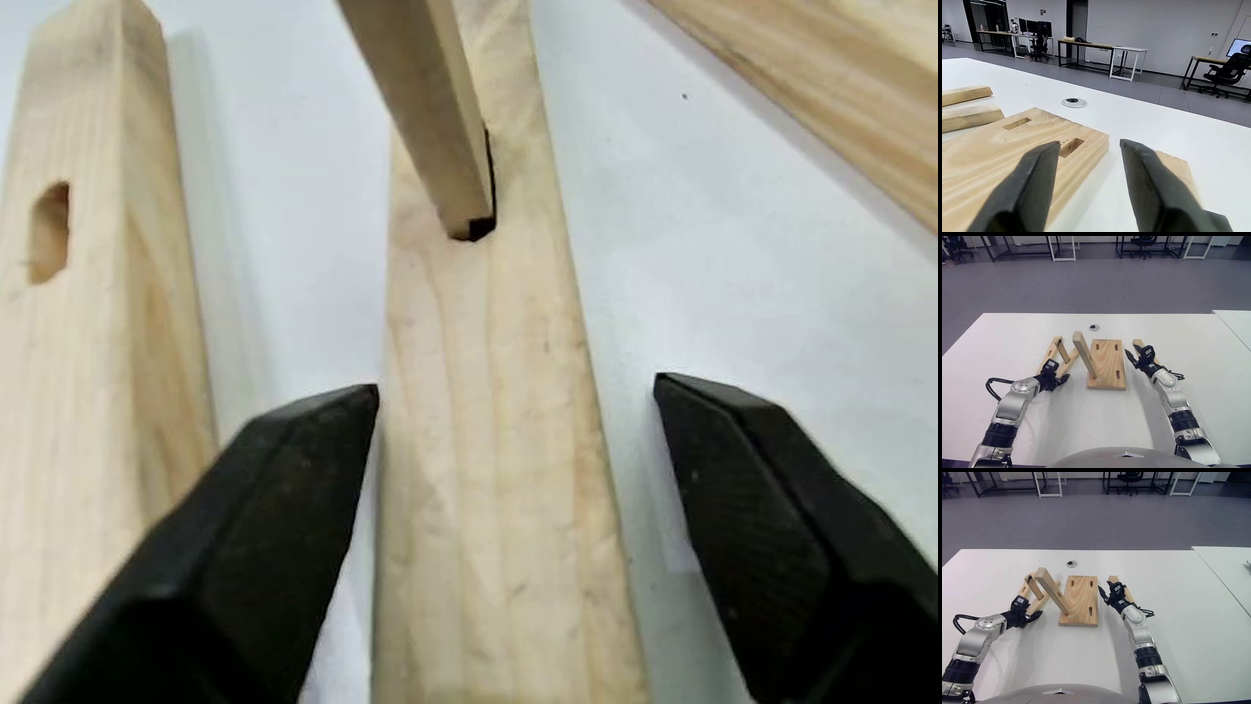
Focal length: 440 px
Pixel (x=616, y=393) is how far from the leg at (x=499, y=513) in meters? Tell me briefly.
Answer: Best guess: 0.044 m.
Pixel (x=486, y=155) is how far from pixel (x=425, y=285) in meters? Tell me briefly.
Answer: Best guess: 0.030 m.
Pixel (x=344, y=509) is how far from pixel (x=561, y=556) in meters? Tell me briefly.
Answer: Best guess: 0.042 m.
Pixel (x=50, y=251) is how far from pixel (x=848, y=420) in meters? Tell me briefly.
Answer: Best guess: 0.200 m.
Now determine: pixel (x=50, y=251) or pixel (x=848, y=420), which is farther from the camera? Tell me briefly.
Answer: Pixel (x=50, y=251) is farther.
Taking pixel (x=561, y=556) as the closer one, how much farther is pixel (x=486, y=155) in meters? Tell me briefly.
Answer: Approximately 0.021 m.
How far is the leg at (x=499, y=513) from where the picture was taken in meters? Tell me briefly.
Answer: Maybe 0.076 m.
